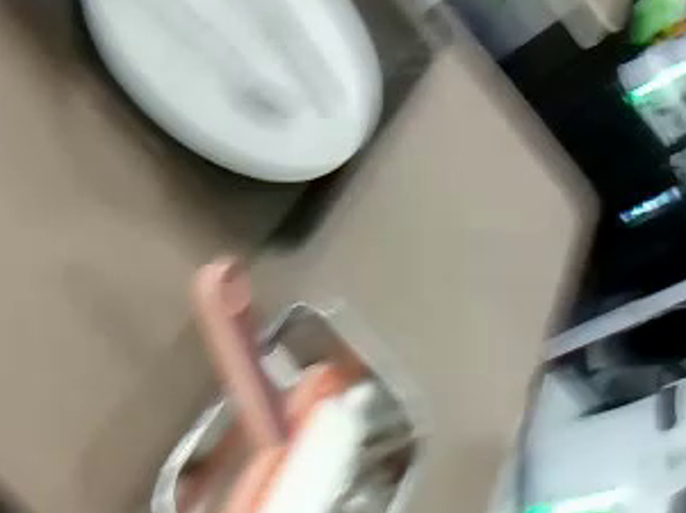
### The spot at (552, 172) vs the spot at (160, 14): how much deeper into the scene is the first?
approx. 13.4 in

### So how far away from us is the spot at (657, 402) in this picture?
approx. 33.0 in

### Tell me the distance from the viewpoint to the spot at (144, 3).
approx. 22.7 in

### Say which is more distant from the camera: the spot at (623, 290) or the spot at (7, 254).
the spot at (623, 290)

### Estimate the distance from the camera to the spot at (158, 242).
approx. 19.5 in

